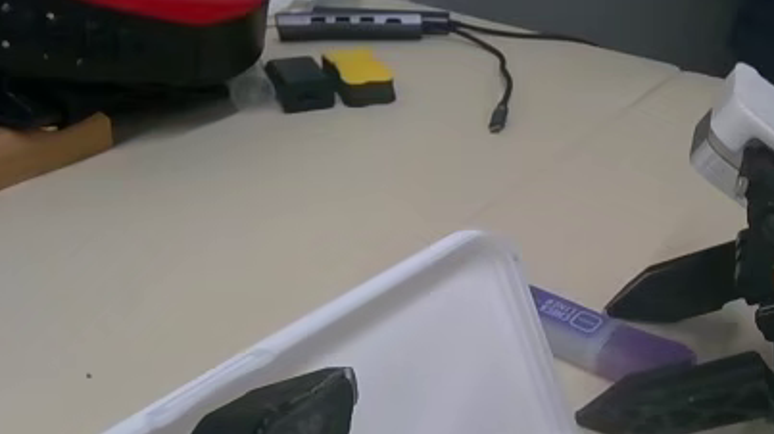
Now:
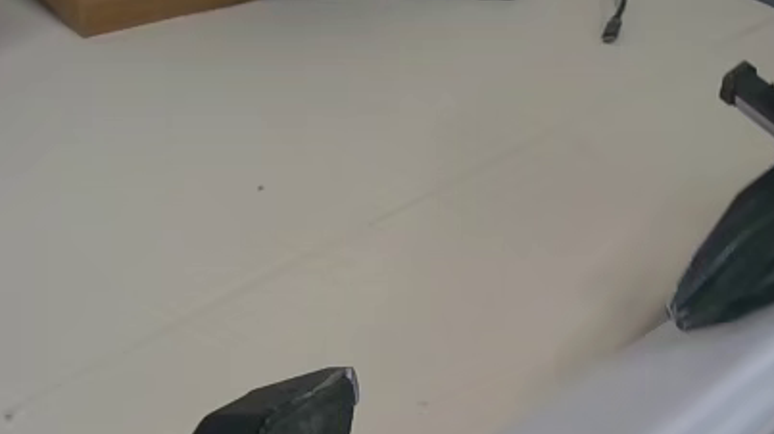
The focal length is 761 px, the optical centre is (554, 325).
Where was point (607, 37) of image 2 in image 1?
[495, 126]
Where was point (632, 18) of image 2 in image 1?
[521, 101]
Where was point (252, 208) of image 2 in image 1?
[81, 401]
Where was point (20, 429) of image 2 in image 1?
out of view
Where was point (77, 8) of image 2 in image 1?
out of view
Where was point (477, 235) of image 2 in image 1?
hidden
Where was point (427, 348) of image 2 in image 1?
out of view
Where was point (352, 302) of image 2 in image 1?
out of view
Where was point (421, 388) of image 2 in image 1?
out of view
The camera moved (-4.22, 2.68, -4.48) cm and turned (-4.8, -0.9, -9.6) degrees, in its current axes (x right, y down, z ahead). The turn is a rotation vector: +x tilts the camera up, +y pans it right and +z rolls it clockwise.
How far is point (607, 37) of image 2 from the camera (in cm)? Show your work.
Match in image 1: (495, 126)
Lens distortion: small
Corrected for the turn = (495, 126) rotated by (4.8, 0.9, 9.6) degrees = (546, 50)
Shift in x = 546 - 607 = -61 px
Pixels from centre = 546 - 554 = -8 px
Depth = (focal length · move right - pixels from centre · move ahead) / shift = (761 · (-4.22) - (-8) · (-4.48)) / (-61) = (-3211.42 - 35.84) / (-61) = -3247.26 / (-61) = 53.2 cm
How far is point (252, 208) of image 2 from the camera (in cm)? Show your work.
Match in image 1: (81, 401)
Lens distortion: small
Corrected for the turn = (81, 401) rotated by (4.8, 0.9, 9.6) degrees = (97, 259)
Shift in x = 97 - 252 = -155 px
Pixels from centre = 97 - 554 = -457 px
Depth = (focal length · move right - pixels from centre · move ahead) / shift = (761 · (-4.22) - (-457) · (-4.48)) / (-155) = (-3211.42 - 2047.36) / (-155) = -5258.78 / (-155) = 33.9 cm
